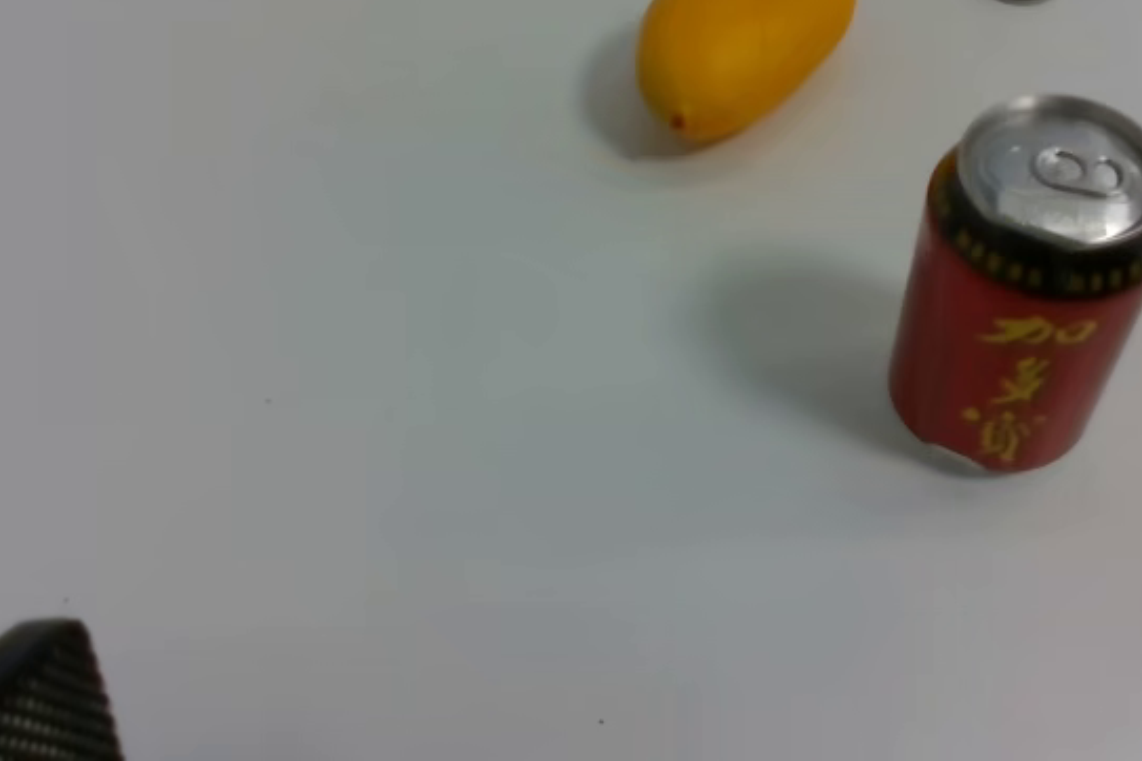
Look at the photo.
The red soda can at 1033,289 — real length? Roughly is fine. -> 12 cm
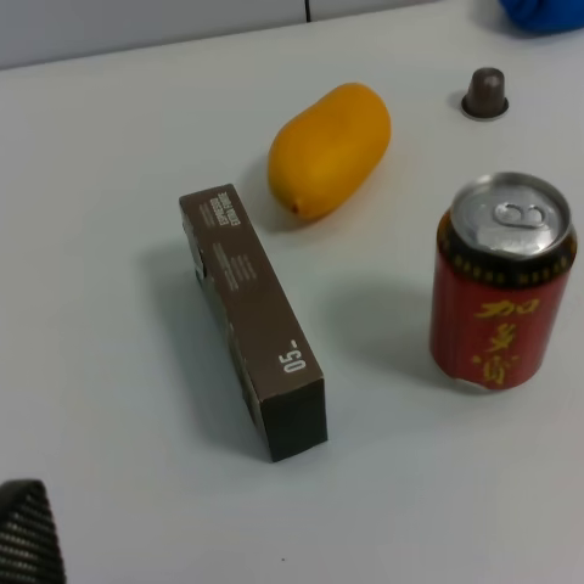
The can at 503,284 — real length? Roughly is fine. -> 12 cm
